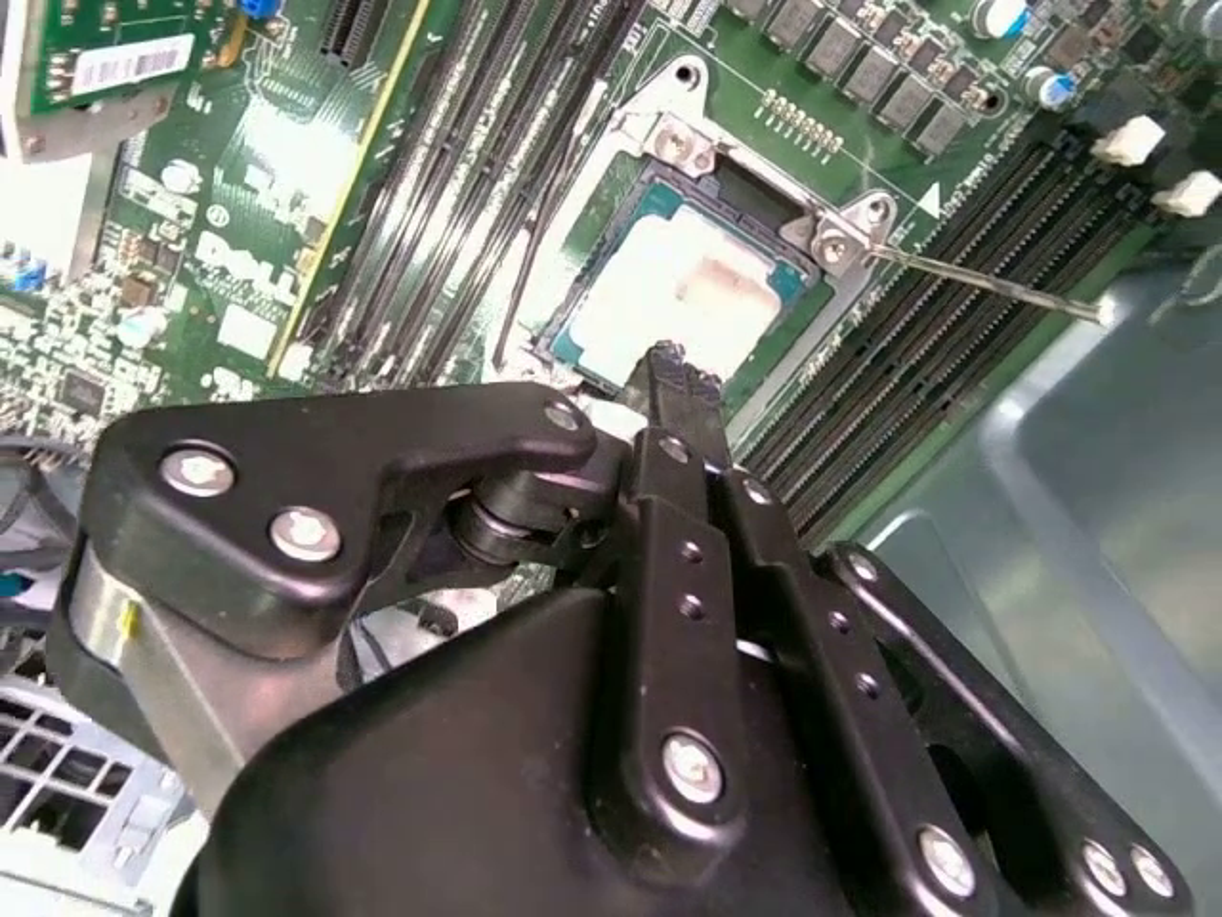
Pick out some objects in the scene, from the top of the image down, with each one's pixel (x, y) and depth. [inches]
- green circuit board: [88, 52], 4.5 in
- blue capacitor: [1049, 88], 6.3 in
- white plastic connector: [1135, 140], 6.1 in
- white plastic connector: [1198, 191], 6.3 in
- green motherboard: [329, 195], 7.3 in
- green circuit board: [237, 230], 7.5 in

